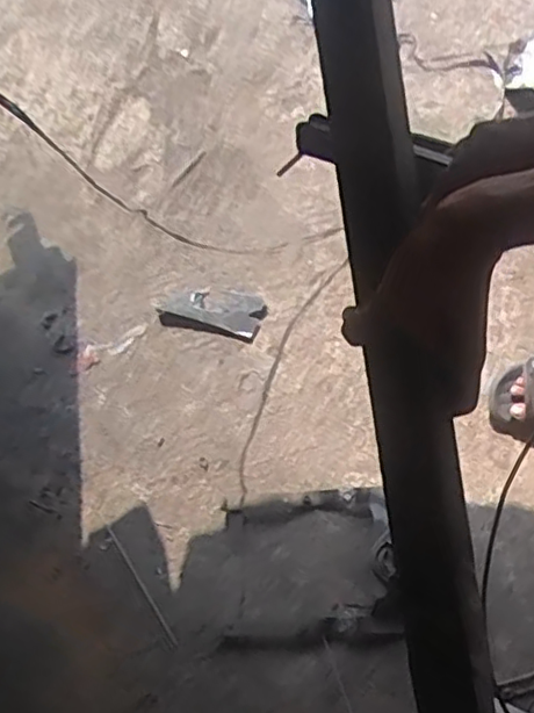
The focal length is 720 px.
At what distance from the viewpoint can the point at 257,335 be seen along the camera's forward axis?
129.5 cm

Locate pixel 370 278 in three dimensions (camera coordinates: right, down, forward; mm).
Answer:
(68, -48, 464)

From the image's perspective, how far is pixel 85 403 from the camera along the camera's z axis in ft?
4.441

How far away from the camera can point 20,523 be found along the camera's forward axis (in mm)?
1306

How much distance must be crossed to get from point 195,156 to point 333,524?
2.384 ft

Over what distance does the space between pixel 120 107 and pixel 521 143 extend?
114.7 cm

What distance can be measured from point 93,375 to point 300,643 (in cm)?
60.4

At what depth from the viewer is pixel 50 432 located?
4.458ft

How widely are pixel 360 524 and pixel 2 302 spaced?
79.2 cm

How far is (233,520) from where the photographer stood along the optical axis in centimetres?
119.0

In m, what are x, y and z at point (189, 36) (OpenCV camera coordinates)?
(-0.128, -0.577, 1.482)

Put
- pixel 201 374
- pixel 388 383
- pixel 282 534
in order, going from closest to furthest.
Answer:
1. pixel 388 383
2. pixel 282 534
3. pixel 201 374

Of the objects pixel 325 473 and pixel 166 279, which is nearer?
pixel 325 473

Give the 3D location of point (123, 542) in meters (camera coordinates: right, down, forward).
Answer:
(-0.240, 0.322, 1.235)

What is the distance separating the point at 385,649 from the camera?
1.065m

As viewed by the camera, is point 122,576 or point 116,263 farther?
point 116,263

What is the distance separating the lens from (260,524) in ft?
3.871

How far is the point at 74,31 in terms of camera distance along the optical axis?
1.535 m

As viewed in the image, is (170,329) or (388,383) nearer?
(388,383)

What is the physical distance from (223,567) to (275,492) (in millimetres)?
150

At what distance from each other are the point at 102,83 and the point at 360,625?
1099mm

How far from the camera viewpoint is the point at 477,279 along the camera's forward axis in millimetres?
423

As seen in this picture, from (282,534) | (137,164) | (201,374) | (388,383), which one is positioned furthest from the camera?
(137,164)
